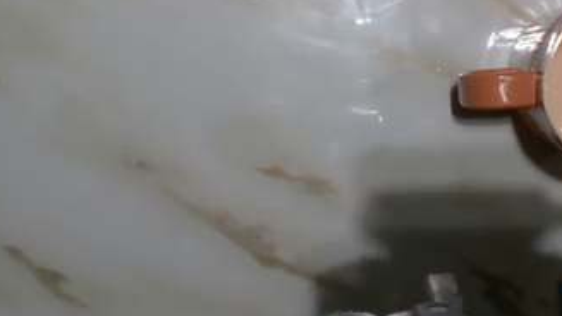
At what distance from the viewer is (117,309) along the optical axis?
457 millimetres

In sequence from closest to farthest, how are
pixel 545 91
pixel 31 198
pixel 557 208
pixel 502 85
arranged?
pixel 545 91, pixel 502 85, pixel 557 208, pixel 31 198

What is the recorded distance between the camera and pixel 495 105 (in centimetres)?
34.8

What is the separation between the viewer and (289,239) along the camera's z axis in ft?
1.445

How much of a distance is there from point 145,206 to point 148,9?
0.357ft

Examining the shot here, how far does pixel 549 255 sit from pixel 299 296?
14.2 cm

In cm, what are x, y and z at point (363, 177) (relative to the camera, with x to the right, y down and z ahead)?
(4.6, 1.1, 43.1)

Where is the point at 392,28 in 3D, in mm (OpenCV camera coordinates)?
(61, -71, 418)

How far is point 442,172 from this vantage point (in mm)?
426

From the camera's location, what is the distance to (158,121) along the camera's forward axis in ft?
1.437

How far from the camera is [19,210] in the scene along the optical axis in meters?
0.454

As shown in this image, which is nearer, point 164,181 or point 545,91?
point 545,91

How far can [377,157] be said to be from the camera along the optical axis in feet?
1.406

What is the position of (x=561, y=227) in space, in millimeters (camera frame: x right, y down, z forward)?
(157, 40, 424)

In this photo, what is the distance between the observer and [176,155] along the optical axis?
0.440 meters

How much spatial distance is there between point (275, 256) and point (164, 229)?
0.209ft

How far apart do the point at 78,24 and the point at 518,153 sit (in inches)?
9.89

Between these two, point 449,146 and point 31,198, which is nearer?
point 449,146

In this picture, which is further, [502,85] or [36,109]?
[36,109]

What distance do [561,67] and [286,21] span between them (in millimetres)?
153

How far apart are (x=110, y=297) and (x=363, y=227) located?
147 millimetres

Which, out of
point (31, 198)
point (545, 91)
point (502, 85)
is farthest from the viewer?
point (31, 198)

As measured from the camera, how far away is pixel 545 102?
1.046 ft
